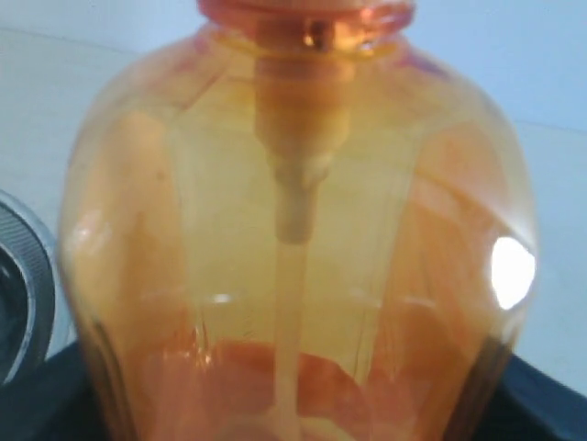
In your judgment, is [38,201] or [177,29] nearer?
[38,201]

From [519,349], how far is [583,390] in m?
0.041

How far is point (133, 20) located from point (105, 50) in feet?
0.261

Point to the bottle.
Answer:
[293, 238]

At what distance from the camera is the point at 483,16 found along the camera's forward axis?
0.515 metres

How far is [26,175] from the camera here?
372mm

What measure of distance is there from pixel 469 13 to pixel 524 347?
1.233 feet

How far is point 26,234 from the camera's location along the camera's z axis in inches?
9.06

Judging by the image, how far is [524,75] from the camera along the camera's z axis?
56.1 centimetres

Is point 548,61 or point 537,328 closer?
point 537,328

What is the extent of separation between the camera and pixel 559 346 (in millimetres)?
310

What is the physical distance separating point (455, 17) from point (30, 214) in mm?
477

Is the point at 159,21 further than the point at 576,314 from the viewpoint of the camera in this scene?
Yes

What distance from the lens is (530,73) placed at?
1.834 ft

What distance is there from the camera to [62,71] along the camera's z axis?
528 millimetres

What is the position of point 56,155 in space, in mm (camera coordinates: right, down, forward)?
(-207, -40, 400)

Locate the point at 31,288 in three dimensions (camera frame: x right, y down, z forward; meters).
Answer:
(-0.122, 0.040, 0.213)

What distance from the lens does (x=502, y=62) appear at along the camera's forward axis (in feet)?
1.806
